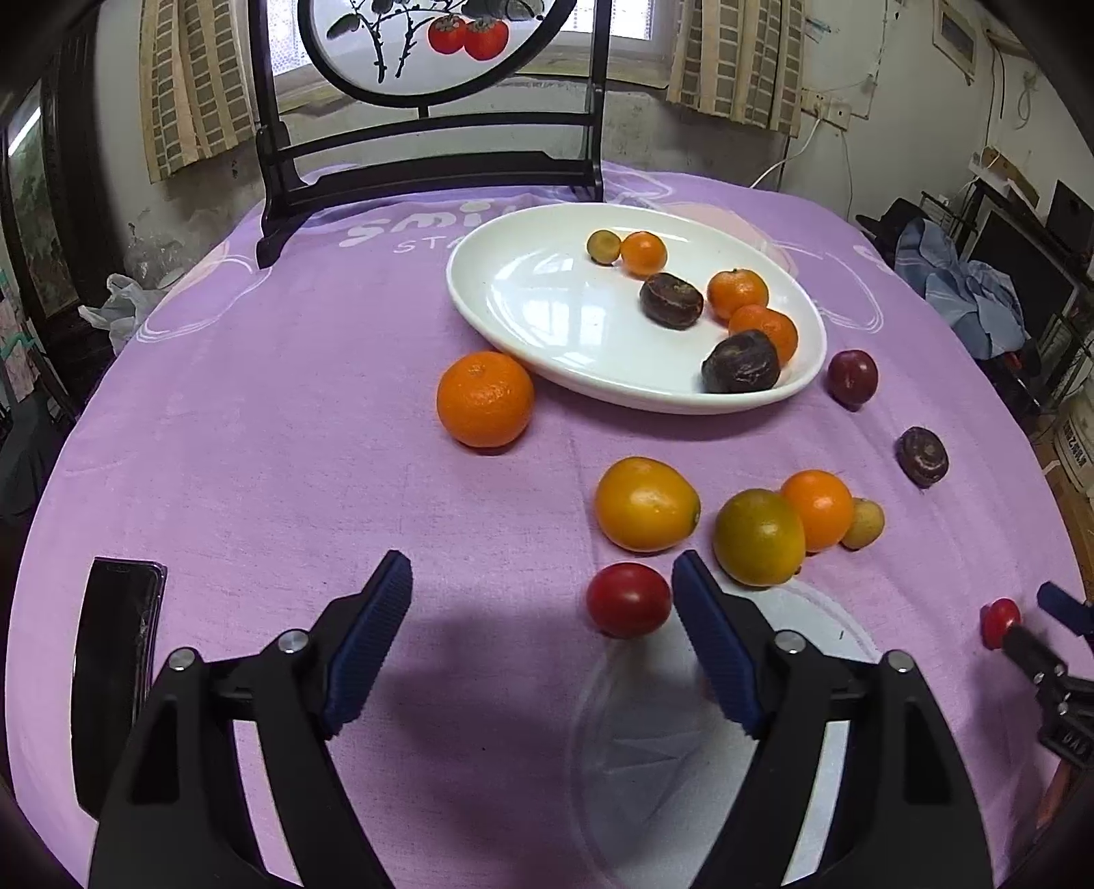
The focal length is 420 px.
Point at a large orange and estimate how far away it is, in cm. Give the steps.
Location: (484, 399)
Opposite edges: (476, 449), (494, 350)
Apparent span = √((494 - 476)² + (449 - 350)²) = 101 px
Physical span ≈ 4.6 cm
Depth = focal length · physical span / apparent span = 420 · 4.6 / 101 = 19.1 cm
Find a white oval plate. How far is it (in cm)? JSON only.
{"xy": [548, 295], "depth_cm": 27.3}
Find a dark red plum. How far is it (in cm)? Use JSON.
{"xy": [853, 378], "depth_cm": 21.5}
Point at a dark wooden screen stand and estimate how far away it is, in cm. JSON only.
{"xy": [431, 171], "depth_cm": 36.0}
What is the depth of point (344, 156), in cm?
78.0
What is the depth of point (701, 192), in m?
0.423
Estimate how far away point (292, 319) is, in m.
0.260
